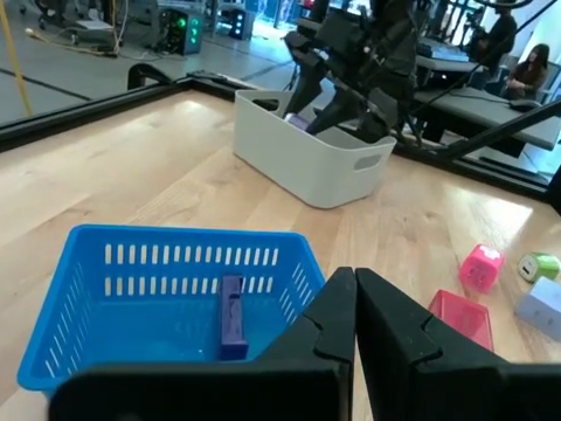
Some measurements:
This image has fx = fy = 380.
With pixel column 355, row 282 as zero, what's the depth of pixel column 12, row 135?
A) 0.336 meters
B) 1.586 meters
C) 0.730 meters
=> A)
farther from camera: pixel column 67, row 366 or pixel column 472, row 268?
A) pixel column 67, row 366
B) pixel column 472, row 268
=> B)
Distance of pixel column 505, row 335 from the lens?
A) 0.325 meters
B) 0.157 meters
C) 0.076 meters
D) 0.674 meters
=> A)
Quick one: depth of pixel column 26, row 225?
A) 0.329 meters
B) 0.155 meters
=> A)
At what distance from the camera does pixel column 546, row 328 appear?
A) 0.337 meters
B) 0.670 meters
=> A)
